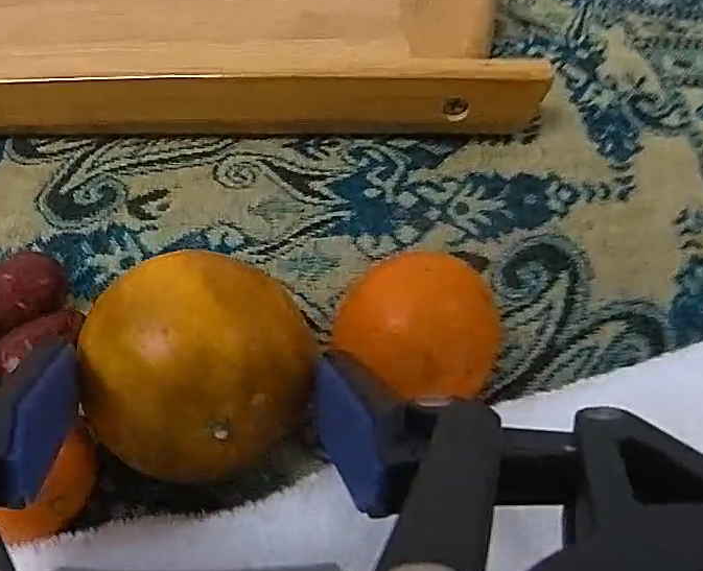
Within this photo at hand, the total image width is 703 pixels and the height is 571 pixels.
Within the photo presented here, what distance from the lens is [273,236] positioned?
231 mm

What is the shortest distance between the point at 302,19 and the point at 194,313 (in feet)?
0.66

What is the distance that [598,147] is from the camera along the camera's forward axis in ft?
0.85

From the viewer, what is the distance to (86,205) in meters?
0.24

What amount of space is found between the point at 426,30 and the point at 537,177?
74mm

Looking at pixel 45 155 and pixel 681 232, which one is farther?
pixel 45 155

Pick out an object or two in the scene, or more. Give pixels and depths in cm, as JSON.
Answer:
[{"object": "large yellow-orange citrus", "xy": [197, 364], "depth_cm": 13.1}]

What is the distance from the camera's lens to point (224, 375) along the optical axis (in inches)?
5.21

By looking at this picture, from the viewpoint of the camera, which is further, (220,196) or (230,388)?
(220,196)

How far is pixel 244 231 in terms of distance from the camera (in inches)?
9.12

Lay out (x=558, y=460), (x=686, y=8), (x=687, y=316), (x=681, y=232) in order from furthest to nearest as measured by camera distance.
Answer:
(x=686, y=8)
(x=681, y=232)
(x=687, y=316)
(x=558, y=460)

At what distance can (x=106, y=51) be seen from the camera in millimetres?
287

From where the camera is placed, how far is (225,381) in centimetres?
13.2

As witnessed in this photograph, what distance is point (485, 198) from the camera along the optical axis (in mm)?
244

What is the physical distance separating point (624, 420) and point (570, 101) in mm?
206

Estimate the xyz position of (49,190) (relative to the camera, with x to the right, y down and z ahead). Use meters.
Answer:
(-0.099, -0.030, 0.242)

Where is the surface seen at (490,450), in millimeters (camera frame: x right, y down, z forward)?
(17, 19, 90)
